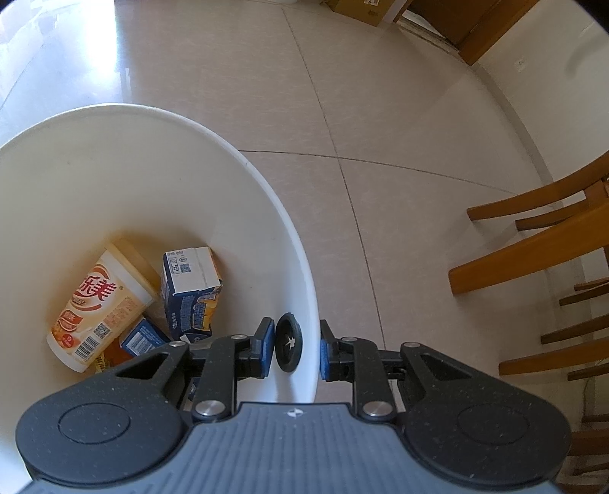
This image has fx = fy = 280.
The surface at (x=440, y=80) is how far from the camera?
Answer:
It's 99.6 cm away.
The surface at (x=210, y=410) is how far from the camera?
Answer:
It's 5.7 cm away.
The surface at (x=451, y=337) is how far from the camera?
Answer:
It's 53.9 cm away.
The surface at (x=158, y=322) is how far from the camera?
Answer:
It's 27.9 cm away.
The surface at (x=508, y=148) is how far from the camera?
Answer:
It's 110.1 cm away.
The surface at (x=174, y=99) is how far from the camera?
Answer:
It's 45.6 cm away.
